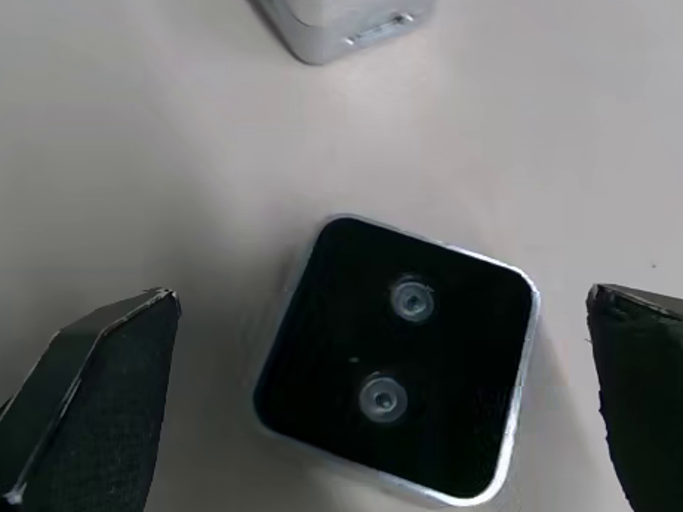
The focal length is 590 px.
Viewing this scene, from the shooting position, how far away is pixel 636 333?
84 millimetres

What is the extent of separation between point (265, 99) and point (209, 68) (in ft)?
0.062

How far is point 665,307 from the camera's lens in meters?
0.083

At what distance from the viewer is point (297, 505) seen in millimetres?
107

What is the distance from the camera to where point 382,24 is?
6.44 inches

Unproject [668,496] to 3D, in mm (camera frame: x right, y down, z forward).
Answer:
(41, 30, 74)

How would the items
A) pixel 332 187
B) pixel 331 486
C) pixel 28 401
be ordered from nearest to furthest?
pixel 28 401 < pixel 331 486 < pixel 332 187

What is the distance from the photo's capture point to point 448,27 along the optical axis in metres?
0.172

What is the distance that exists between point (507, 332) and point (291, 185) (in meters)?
0.062

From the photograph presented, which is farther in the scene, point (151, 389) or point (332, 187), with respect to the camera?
point (332, 187)

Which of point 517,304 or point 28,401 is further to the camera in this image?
point 517,304

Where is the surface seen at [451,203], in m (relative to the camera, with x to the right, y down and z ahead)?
(0.026, -0.012, 0.140)

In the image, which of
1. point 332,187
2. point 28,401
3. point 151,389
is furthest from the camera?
point 332,187

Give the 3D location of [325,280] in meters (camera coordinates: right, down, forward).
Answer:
(-0.003, 0.005, 0.119)

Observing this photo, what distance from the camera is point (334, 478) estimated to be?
10.9 cm

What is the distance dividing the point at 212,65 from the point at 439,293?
0.092 m

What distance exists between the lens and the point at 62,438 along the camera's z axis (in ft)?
0.201

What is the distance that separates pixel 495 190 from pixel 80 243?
3.88 inches

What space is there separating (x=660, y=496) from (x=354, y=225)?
74 mm

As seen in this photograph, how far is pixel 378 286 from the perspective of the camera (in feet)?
0.385

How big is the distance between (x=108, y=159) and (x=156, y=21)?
4.8 cm

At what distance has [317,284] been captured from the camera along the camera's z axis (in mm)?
118
